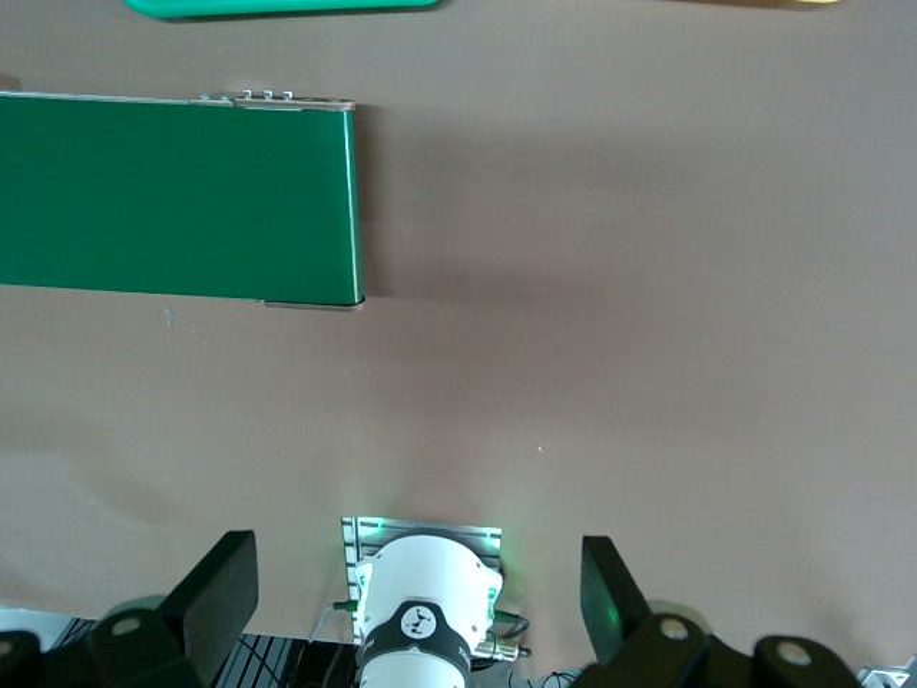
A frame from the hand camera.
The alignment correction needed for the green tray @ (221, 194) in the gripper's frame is 16.8 centimeters left and 14.4 centimeters up.
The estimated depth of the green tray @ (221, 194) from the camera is 41.7 centimeters.
